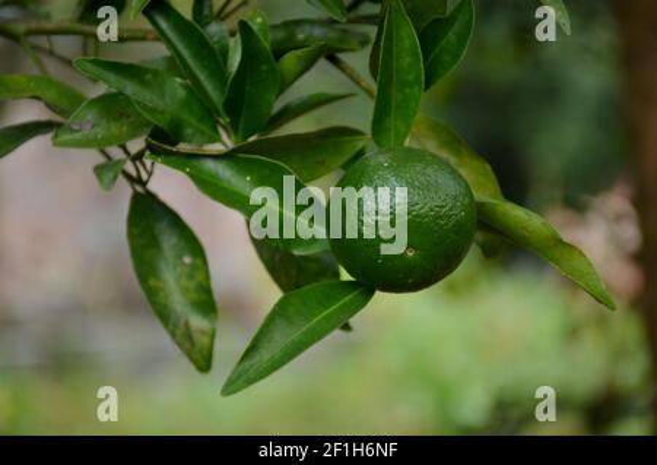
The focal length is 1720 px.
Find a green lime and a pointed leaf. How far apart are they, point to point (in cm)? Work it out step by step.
Green lime: at (424, 220), depth ≈ 61.6 cm
Pointed leaf: at (241, 187), depth ≈ 62.6 cm
Offset in the image plane ≈ 6.7 cm
Depth offset = 62.6 − 61.6 = 1.0 cm
Straight-line distance = √(offset in the image plane² + depth offset²) = √(6.7² + 1.0²) = 6.8 cm
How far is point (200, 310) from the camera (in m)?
0.700
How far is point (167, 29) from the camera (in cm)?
66.0
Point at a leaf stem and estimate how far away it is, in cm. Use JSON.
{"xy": [352, 75], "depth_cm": 69.7}
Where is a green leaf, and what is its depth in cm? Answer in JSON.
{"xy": [295, 151], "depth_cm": 65.3}
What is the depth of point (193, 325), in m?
0.697
